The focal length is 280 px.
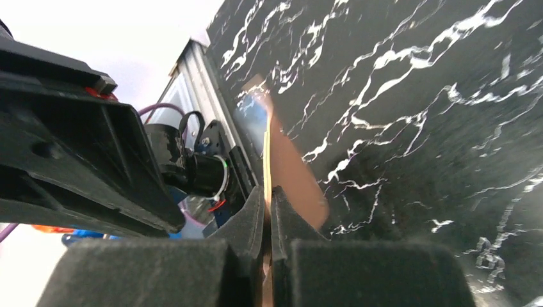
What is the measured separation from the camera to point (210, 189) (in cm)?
37.5

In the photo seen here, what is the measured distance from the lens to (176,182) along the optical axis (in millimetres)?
317

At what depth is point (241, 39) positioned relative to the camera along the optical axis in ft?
1.492

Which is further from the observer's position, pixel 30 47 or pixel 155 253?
pixel 30 47

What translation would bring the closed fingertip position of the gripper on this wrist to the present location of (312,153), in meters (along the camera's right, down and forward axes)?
(0.047, -0.022, 0.165)

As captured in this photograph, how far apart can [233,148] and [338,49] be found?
7.92 inches

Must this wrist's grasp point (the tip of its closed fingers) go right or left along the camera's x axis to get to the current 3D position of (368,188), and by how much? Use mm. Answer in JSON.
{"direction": "right", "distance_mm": 93}

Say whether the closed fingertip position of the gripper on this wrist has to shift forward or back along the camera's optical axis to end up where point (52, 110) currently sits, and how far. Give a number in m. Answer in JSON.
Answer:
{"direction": "back", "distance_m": 0.026}

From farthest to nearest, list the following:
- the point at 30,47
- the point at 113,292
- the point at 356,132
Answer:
the point at 356,132, the point at 30,47, the point at 113,292

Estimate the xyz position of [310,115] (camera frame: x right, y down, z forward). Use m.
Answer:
(0.045, -0.048, 0.325)

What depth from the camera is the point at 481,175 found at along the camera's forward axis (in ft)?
0.664

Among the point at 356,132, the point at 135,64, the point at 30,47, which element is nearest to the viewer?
the point at 30,47

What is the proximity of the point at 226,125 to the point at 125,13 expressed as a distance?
27.5 cm

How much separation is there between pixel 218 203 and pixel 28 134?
1.030 feet

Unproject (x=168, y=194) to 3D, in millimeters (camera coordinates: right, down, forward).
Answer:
(-62, 23, 165)

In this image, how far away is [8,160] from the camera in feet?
0.340

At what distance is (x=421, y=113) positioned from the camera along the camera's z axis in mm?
240

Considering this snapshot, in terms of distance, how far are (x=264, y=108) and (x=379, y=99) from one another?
0.162m

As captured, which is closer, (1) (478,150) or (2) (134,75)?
(1) (478,150)

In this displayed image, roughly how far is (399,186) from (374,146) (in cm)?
4.4

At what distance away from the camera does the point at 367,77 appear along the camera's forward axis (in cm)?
28.2

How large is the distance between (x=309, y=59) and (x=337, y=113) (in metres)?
0.087

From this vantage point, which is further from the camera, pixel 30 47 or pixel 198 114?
pixel 198 114

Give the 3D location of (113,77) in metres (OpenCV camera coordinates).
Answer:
(-0.326, -0.163, 0.564)

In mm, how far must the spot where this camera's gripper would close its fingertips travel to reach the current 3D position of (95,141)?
94

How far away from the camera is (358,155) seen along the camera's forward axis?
274 mm

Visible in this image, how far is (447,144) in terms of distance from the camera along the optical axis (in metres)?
0.221
